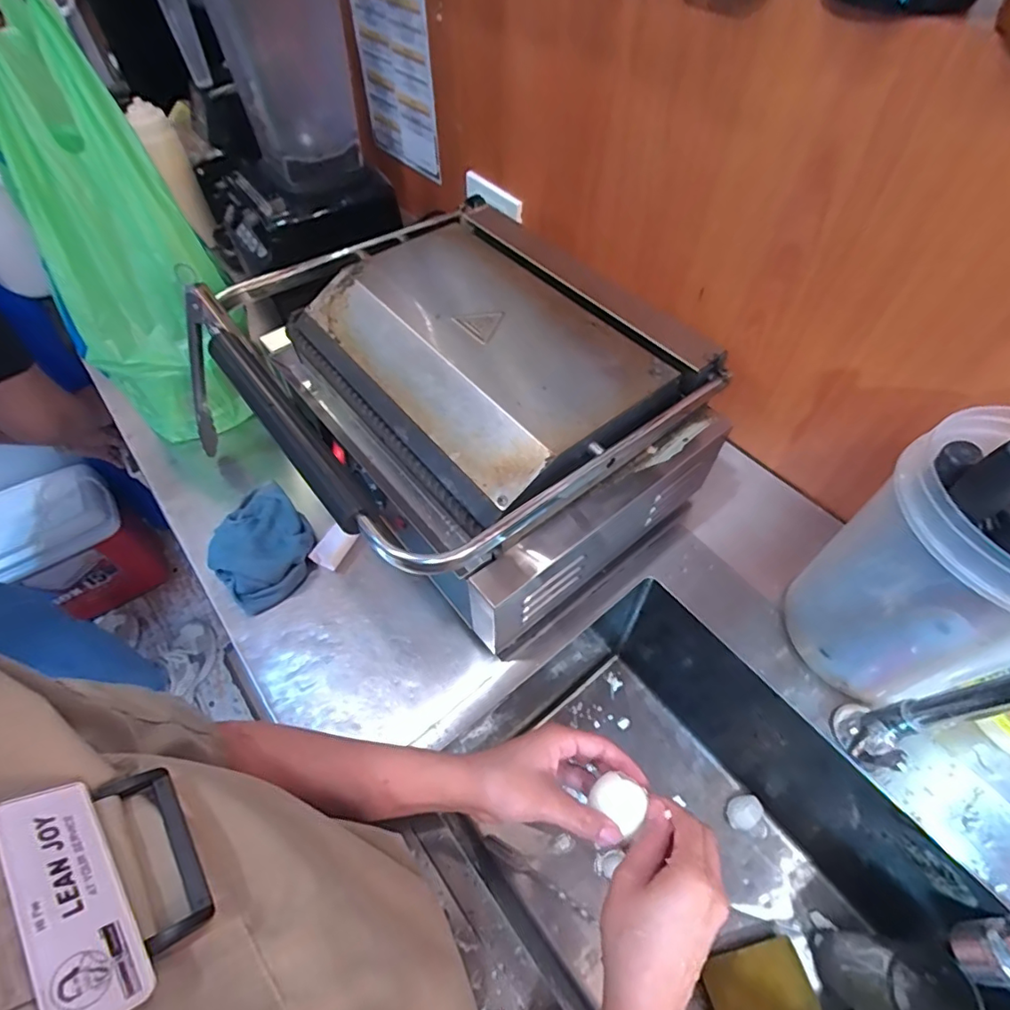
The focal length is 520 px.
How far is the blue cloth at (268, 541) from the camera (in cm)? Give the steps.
Endpoints: (222, 582), (304, 516)
Physical size ≈ 11.4 cm
Size in the image = sqrt((304 - 222)^2 + (582 - 516)^2) = 105 px
Depth = focal length * physical size / size in the image = 520 * 11.4 / 105 = 56.5 cm
